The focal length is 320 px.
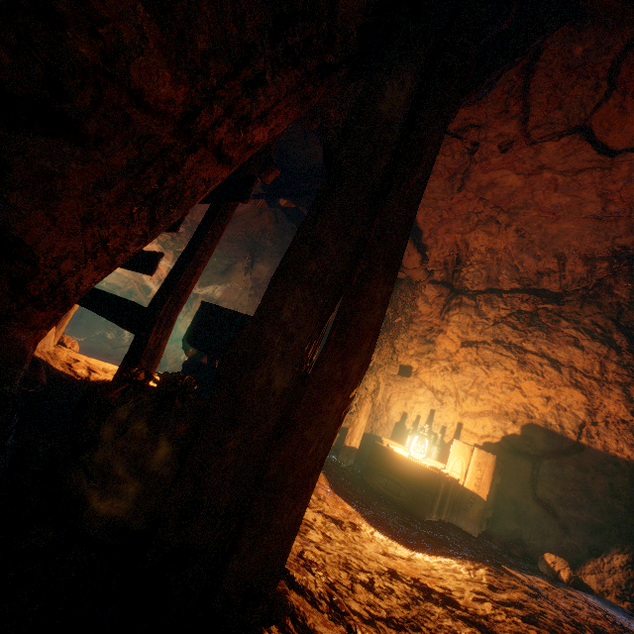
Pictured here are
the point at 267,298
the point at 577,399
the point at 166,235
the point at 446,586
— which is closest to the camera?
the point at 267,298

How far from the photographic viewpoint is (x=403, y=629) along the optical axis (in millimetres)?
1683

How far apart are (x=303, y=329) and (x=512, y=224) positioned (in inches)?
200

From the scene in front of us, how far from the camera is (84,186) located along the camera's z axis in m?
1.19

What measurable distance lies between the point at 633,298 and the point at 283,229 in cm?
711

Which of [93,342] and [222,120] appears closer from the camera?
[222,120]

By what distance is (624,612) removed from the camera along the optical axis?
3.29 metres

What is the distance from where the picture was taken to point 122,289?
40.0 ft

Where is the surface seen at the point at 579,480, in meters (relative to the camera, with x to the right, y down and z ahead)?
(3.58, 2.24, 4.33)

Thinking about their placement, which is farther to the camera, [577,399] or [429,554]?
[577,399]

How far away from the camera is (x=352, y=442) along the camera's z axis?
5.67 m

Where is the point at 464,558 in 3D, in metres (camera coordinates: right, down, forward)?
(1.31, 2.15, 2.83)

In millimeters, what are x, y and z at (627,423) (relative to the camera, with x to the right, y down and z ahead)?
(4187, 1436, 4273)

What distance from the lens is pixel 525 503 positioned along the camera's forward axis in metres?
4.57

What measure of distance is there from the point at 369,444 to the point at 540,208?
16.4 ft

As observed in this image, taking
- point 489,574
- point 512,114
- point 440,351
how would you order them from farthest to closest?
point 440,351 → point 512,114 → point 489,574

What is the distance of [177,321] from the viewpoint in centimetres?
1090

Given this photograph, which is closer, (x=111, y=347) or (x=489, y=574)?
(x=489, y=574)

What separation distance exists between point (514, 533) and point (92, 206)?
19.6 feet

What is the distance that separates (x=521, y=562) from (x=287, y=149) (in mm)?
6903

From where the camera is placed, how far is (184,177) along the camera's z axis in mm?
1563

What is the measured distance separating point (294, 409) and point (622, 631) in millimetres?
3432

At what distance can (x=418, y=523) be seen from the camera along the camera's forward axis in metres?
3.98
